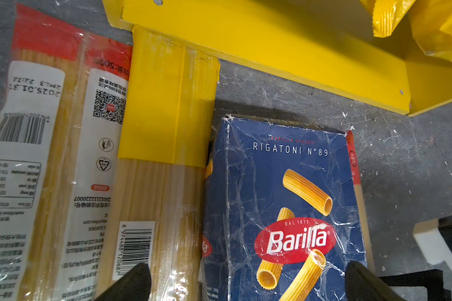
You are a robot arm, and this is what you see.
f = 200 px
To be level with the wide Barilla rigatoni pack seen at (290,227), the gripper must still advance 73 mm.
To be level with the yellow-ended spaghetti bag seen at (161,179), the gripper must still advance 88 mm.
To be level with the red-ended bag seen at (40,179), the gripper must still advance 61 mm.
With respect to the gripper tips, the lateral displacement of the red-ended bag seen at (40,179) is 144 mm left.
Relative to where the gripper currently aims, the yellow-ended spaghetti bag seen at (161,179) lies 73 mm left and 1 mm up.
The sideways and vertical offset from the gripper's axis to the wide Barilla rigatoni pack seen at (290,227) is 39 mm right and 39 mm down.
